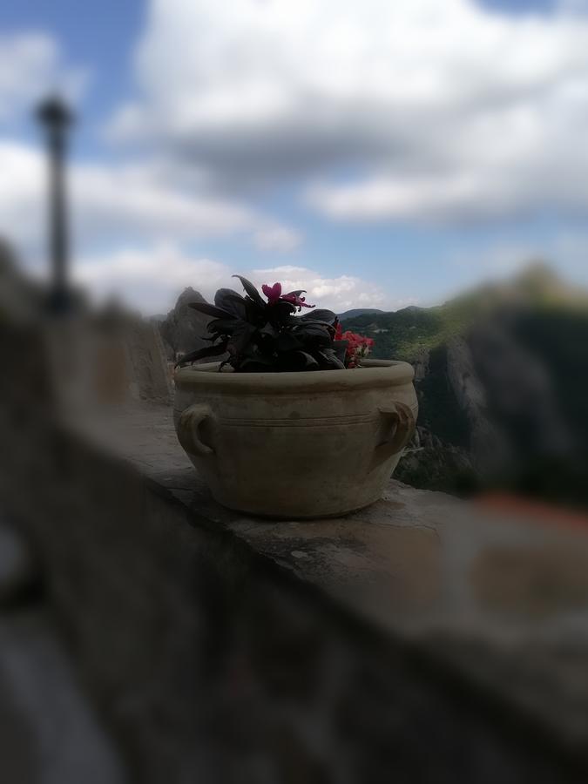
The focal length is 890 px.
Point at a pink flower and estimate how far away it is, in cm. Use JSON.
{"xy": [286, 297], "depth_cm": 154.8}
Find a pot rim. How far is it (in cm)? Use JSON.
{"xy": [298, 379], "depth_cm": 141.4}
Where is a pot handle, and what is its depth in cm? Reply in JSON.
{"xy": [395, 431], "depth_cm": 148.6}
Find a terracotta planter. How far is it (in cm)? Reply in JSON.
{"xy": [296, 435], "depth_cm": 142.2}
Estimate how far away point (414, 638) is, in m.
1.140
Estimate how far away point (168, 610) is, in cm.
170.1
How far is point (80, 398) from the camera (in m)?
2.233
